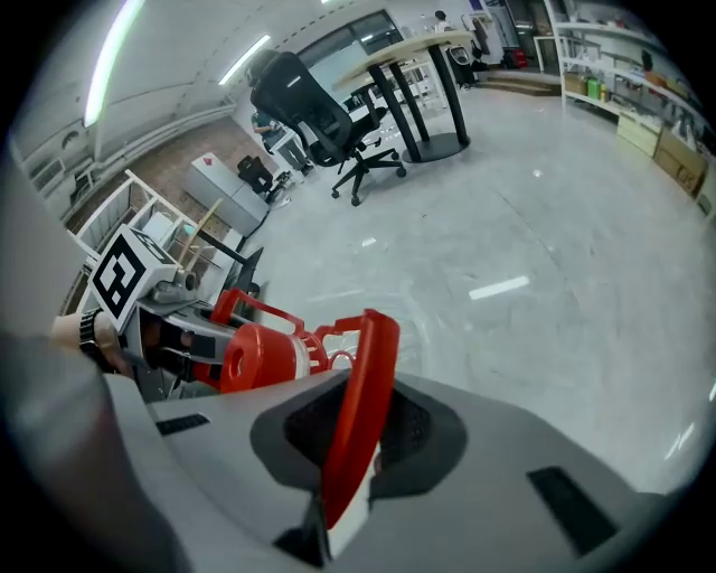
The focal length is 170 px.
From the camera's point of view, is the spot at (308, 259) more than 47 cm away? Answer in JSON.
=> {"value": true}
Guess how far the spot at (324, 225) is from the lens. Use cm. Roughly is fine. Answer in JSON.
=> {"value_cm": 126}
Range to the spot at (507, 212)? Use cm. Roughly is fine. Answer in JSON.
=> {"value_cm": 55}
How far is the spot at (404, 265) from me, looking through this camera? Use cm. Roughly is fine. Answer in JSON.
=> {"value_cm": 70}
